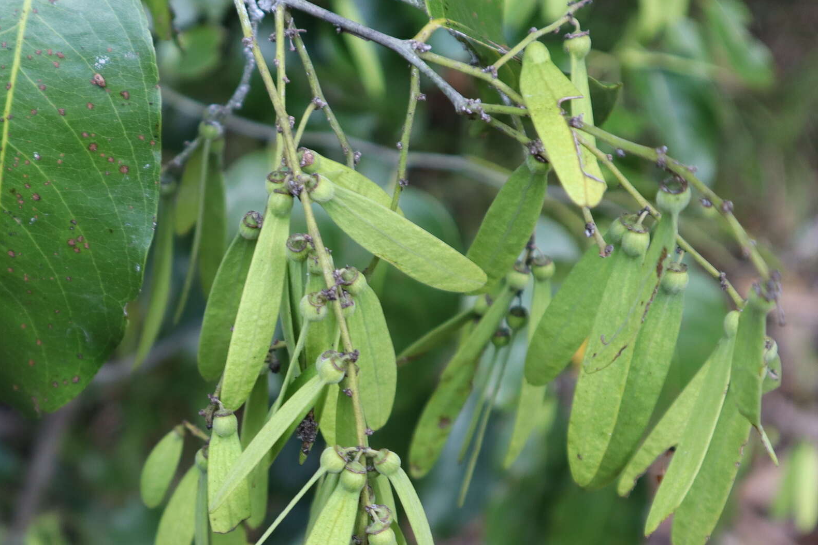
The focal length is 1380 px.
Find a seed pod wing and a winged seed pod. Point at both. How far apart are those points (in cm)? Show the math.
Seed pod wing: at (694, 437), depth ≈ 27.8 cm
Winged seed pod: at (646, 352), depth ≈ 27.9 cm
Gap across the image ≈ 2.0 cm
Depth gap = 27.9 - 27.8 = 0.1 cm
Straight-line distance = √(gap across the image² + depth gap²) = √(2.0² + 0.1²) = 2.0 cm
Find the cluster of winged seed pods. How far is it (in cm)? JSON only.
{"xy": [348, 490], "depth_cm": 26.1}
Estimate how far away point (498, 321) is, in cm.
31.0
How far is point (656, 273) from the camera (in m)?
0.280
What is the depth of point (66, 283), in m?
0.305
